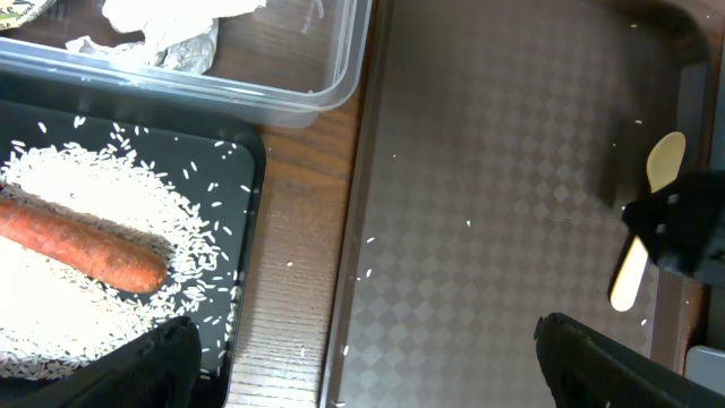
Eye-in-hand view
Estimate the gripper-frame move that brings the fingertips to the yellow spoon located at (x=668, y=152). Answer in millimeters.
262 right, then 25 down, then 232 forward

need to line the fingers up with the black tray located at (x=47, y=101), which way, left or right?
left

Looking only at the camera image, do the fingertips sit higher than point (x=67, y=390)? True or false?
true

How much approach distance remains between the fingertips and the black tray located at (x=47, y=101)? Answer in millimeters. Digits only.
159

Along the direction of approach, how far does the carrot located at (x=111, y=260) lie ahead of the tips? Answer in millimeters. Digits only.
104

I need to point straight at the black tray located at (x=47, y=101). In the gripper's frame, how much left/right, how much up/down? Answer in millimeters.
197 left, then 30 up

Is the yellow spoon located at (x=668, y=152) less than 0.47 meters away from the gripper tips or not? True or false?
true

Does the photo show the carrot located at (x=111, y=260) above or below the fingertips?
above

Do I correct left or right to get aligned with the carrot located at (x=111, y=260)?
left

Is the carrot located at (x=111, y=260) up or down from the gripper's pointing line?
down

